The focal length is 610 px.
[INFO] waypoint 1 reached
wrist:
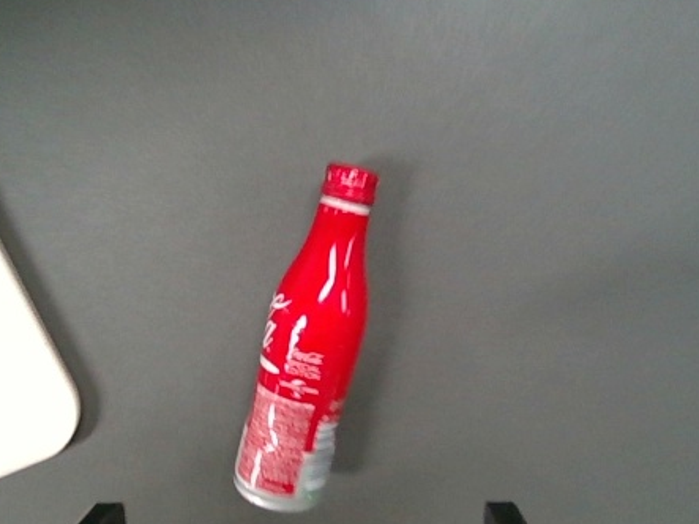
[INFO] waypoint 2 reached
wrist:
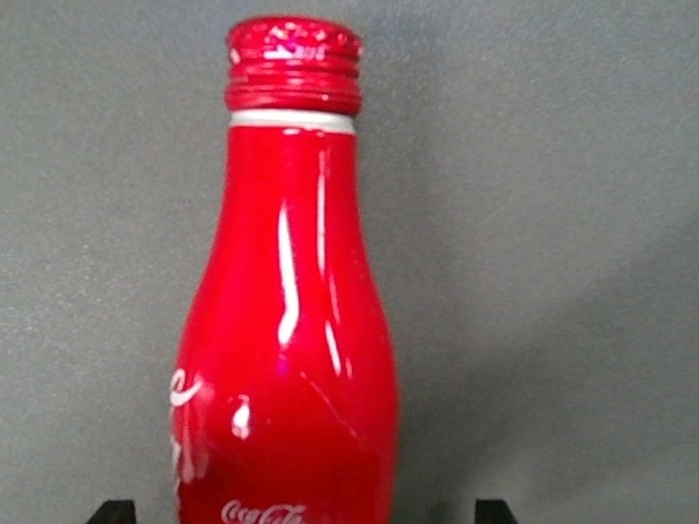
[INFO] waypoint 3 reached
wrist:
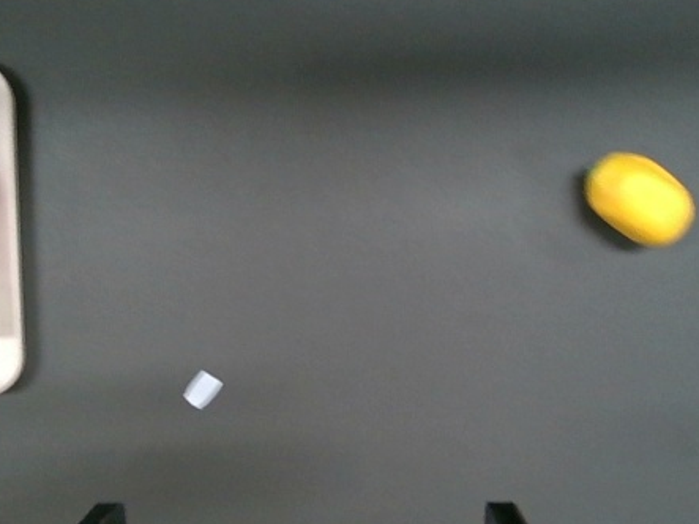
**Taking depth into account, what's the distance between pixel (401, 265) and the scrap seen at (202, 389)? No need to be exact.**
~190 millimetres

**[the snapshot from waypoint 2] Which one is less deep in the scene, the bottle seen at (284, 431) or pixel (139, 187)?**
The bottle seen at (284, 431), it seems.

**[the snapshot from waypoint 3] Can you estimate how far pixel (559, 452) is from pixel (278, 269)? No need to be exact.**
Roughly 276 millimetres.

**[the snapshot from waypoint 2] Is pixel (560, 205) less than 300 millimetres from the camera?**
Yes

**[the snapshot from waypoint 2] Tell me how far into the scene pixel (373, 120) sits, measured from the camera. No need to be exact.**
Around 152 millimetres.

